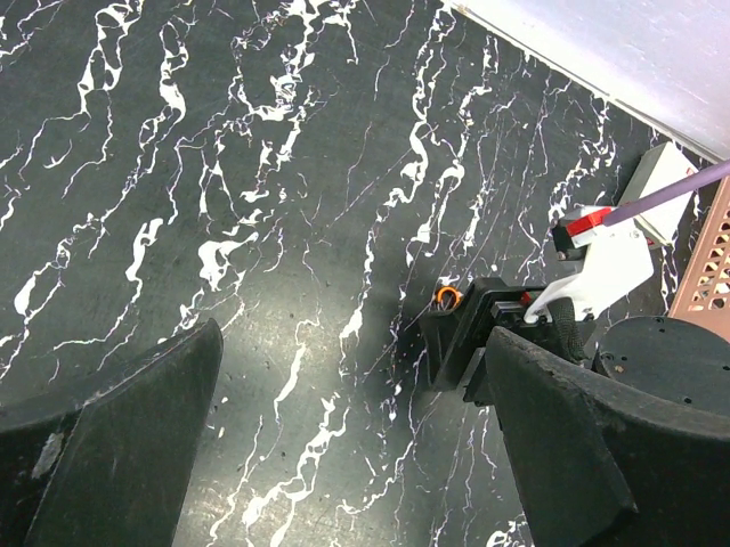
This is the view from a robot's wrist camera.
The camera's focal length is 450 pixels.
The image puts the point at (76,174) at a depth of 33.3cm.
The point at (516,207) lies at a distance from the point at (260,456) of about 33.5cm.
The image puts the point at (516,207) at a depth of 45.6cm.
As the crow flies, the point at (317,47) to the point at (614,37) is 32.7cm.
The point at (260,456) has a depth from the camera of 34.3cm.
